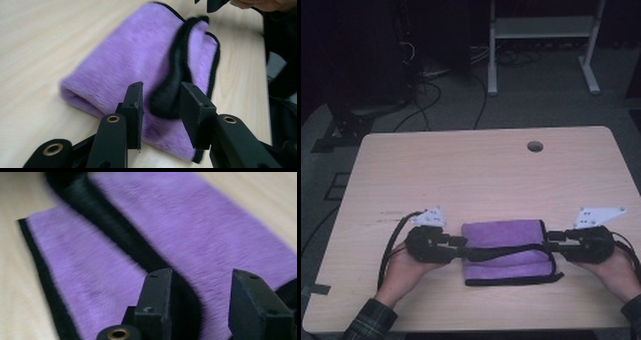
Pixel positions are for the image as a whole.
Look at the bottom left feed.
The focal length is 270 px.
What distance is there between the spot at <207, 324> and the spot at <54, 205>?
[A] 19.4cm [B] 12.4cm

[A]

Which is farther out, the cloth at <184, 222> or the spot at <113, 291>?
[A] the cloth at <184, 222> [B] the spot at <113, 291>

[A]

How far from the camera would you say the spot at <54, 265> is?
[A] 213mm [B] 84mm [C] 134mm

[A]

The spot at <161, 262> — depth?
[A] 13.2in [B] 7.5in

[B]

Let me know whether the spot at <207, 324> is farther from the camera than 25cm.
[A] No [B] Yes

[A]

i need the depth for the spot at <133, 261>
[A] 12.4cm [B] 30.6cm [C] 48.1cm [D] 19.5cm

[D]

